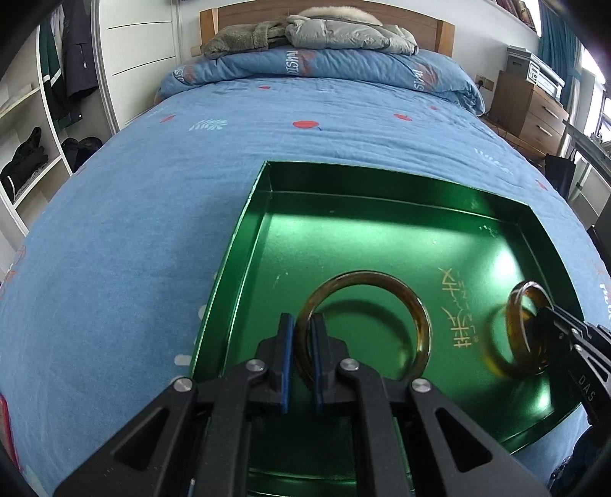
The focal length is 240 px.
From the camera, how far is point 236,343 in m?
0.123

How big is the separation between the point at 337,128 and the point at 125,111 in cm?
120.1

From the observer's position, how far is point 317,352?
86mm

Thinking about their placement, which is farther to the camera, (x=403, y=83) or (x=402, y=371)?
(x=403, y=83)

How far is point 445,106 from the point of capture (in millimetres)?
610

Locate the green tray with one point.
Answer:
(244,245)

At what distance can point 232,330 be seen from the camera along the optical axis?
0.417 ft

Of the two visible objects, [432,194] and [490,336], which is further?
[432,194]

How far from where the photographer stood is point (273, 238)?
6.87 inches

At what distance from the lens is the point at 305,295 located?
0.144 m

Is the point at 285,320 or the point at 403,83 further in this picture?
the point at 403,83

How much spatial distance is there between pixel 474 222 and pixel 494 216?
3.9cm

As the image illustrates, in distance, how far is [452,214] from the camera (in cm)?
19.5

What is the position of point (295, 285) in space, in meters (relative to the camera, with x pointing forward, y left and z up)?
(0.148, 0.005, -0.018)

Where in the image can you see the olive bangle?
(420, 329)

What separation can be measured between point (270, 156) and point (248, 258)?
0.519 ft

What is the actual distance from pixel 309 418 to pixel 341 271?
0.309ft

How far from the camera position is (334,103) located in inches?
17.71

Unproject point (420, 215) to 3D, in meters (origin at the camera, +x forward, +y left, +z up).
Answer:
(0.192, -0.108, 0.038)
